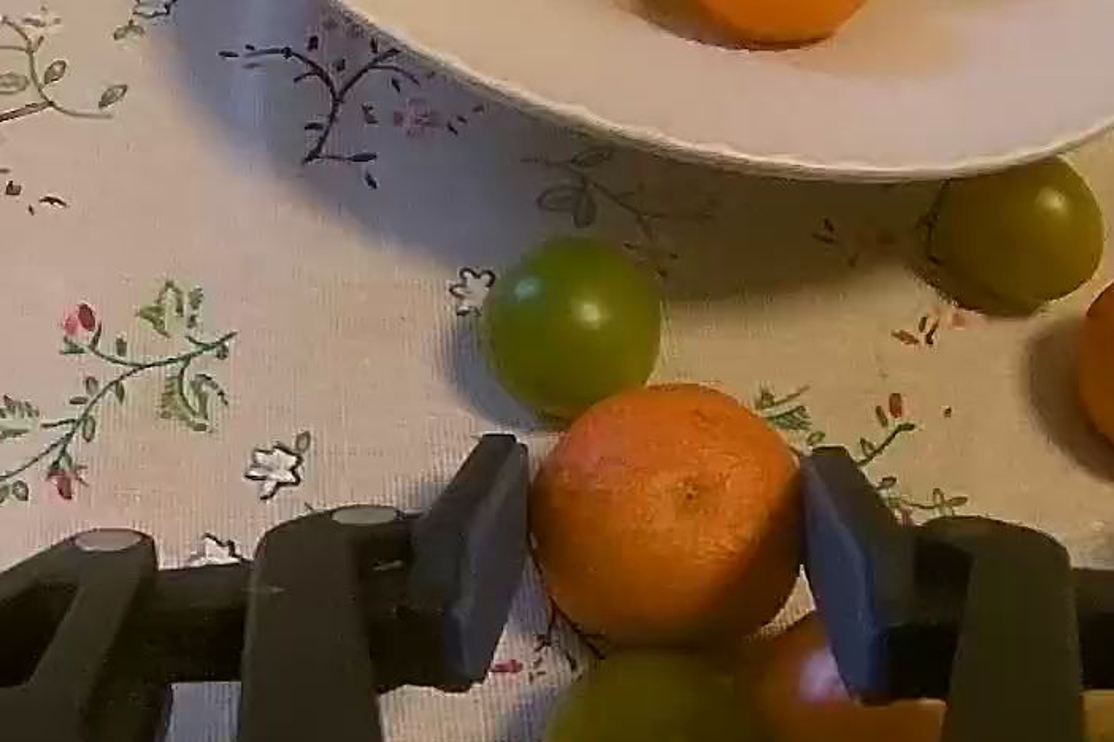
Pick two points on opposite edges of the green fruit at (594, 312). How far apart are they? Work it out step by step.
True span ≈ 2.8 cm
Endpoints: (492, 365), (656, 282)
Apparent span = √((656 − 492)² + (365 − 282)²) = 184 px
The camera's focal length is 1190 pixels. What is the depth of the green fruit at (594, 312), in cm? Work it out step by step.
Depth = focal length × true span ÷ apparent span = 1190 × 2.8 ÷ 184 = 18.1 cm
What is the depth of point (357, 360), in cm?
18.4
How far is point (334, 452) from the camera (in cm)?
17.3
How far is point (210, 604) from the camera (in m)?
0.091
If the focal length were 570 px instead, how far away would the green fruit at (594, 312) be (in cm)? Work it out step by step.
Depth = focal length × true span ÷ apparent span = 570 × 2.8 ÷ 184 = 8.7 cm
